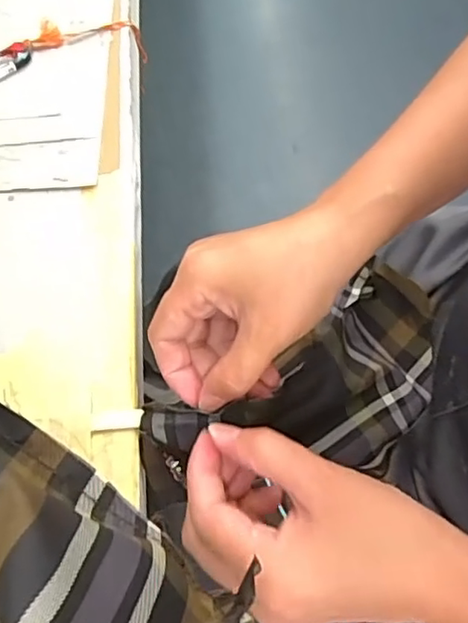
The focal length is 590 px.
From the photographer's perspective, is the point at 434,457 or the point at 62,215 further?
the point at 434,457

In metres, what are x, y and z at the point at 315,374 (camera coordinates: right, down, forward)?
(0.044, 0.033, 0.339)

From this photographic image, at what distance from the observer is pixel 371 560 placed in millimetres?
255

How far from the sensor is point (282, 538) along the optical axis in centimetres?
25.5

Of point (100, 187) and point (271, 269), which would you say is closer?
point (271, 269)

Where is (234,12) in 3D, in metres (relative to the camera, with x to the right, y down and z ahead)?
(-0.003, -0.945, 1.773)

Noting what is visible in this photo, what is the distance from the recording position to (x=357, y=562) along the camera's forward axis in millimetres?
254

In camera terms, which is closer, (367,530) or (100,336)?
(367,530)

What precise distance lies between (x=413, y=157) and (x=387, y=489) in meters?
0.157

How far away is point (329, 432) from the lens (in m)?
0.355

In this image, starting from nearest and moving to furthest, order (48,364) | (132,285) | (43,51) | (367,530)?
(367,530) < (48,364) < (132,285) < (43,51)

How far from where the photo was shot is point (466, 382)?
41.8 cm

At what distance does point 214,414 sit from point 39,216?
6.67 inches

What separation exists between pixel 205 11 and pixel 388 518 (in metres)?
1.741

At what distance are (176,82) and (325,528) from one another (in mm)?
1485

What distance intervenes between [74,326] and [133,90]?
193 mm

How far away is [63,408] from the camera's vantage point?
0.310 meters

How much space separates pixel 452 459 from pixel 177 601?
0.286 m

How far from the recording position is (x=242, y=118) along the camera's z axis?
5.641 feet

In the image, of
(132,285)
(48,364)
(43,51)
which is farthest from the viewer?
(43,51)

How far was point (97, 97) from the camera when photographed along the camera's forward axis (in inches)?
16.11

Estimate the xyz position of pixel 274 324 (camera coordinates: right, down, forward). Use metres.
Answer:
(0.018, 0.005, 0.281)

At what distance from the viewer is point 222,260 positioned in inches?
11.15
